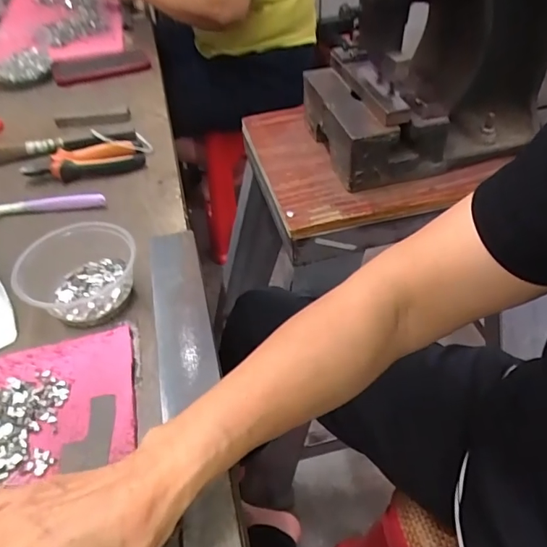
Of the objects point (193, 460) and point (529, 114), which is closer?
point (193, 460)

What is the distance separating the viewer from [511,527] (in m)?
0.329

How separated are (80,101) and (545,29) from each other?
71.5cm

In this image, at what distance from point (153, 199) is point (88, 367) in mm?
244

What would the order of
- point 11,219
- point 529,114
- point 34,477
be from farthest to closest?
1. point 529,114
2. point 11,219
3. point 34,477

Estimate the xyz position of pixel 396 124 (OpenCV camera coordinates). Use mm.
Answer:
(150, -182, 560)

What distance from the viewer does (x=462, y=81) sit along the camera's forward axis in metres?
0.575

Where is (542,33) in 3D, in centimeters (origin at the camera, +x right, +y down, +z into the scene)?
(32.6, -29.1, 55.8)

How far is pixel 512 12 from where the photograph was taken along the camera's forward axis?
539mm

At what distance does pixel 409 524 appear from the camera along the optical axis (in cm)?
52.9

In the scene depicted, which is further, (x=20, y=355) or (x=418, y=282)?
(x=20, y=355)

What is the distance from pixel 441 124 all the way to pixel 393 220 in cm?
12.8

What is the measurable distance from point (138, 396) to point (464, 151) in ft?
1.683

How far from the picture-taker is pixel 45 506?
0.801 feet

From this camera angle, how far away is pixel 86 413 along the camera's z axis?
35.3 centimetres

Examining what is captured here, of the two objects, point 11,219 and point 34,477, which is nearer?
point 34,477

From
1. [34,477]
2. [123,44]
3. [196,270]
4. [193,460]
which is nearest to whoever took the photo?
[193,460]

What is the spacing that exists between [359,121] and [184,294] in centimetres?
31.5

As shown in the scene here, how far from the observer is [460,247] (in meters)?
0.302

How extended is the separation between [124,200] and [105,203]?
0.072 feet

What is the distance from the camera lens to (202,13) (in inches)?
37.20

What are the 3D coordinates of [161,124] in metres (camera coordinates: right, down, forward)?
(-0.169, -0.226, 0.694)

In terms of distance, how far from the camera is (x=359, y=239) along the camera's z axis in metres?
0.600
